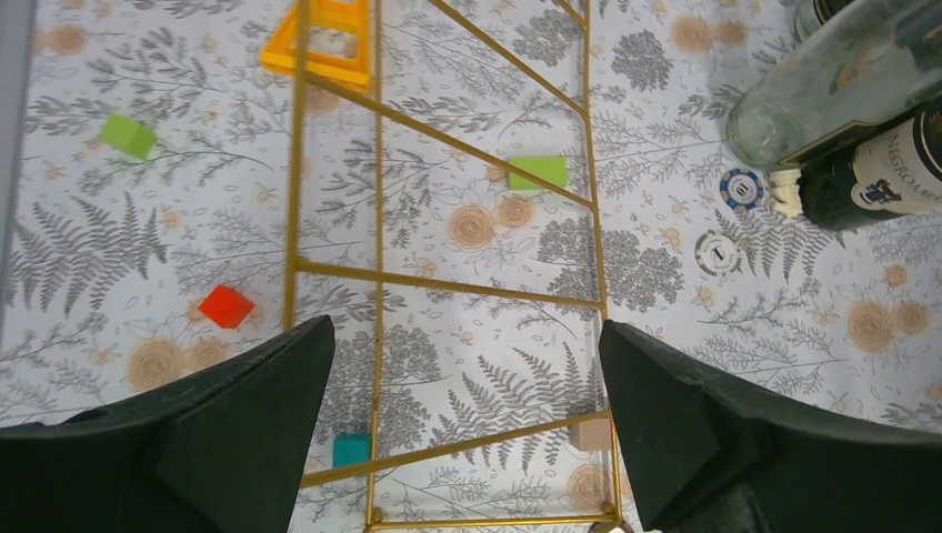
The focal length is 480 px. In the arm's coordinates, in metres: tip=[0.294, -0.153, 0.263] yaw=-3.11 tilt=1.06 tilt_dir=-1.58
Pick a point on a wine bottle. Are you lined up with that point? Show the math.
Wine bottle: pixel (858, 74)
Spot straight below the gripper: (446, 348)
Gap right in the picture ≈ 0.275 m
Gap up in the picture ≈ 0.181 m
Picture right, in the arm's axes = (cos(yaw), sin(yaw)) = (cos(-3.11), sin(-3.11)) = (-1.000, -0.032)
Picture up, in the arm's axes = (-sin(yaw), cos(yaw)) = (0.032, -1.000)
Move = gap right · picture right + gap up · picture up = 0.275 · (-1.000, -0.032) + 0.181 · (0.032, -1.000) = (-0.269, -0.190) m
Target = tip + move = (0.294, -0.153) + (-0.269, -0.190) = (0.025, -0.343) m
Distance to move = √((-0.269)² + (-0.190)²) = 0.329 m
Lined up (within 0.02 m)? 0.329 ≥ 0.02, so no
